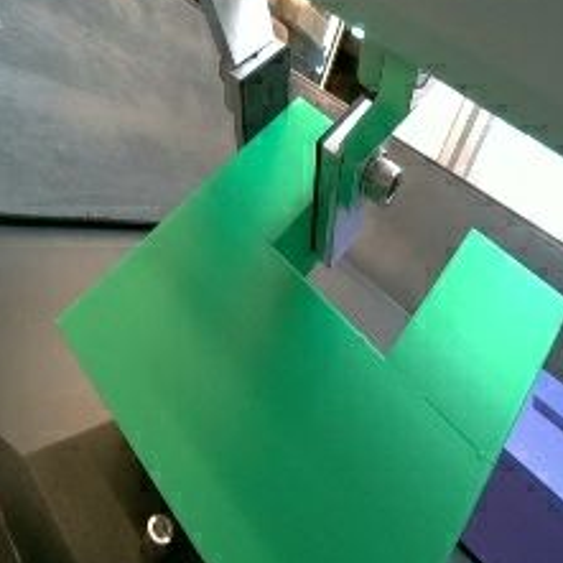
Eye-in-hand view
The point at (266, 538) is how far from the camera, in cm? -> Its depth is about 8.3 centimetres.
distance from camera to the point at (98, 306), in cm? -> Looks like 10.8 centimetres.
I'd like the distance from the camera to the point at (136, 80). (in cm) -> Maybe 35.7 centimetres.
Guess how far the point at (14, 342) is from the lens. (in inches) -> Its depth is about 7.2 inches.
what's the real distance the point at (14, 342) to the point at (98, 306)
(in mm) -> Looks like 108 millimetres.
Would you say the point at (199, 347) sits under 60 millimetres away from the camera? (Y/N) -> N
